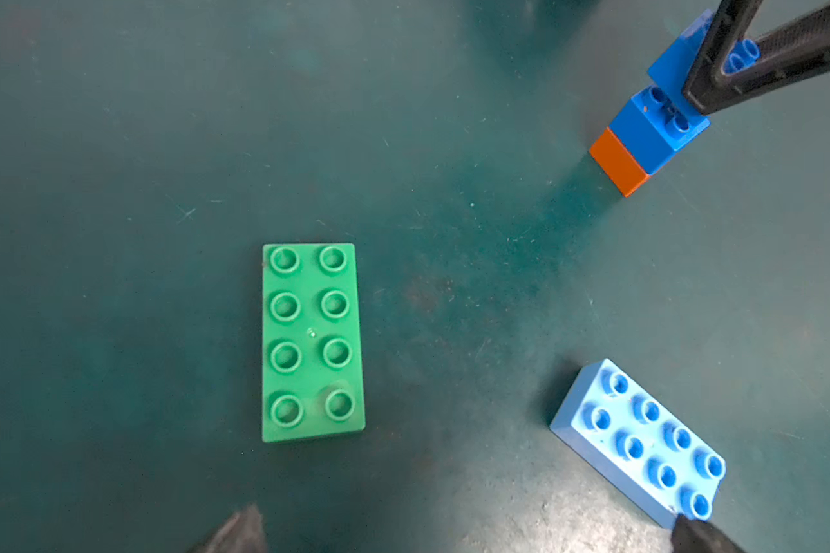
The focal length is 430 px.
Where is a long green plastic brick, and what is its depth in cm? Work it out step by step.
Position in the image: (313, 341)
Opposite edges: (310, 244), (314, 437)
Apparent size = √((314 − 310)² + (437 − 244)²) = 193 px
Physical size ≈ 6.2 cm
Distance = focal length × physical size / apparent size = 430 × 6.2 / 193 = 13.8 cm
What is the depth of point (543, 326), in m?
0.190
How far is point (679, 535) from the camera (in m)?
0.096
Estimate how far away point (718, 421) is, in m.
0.199
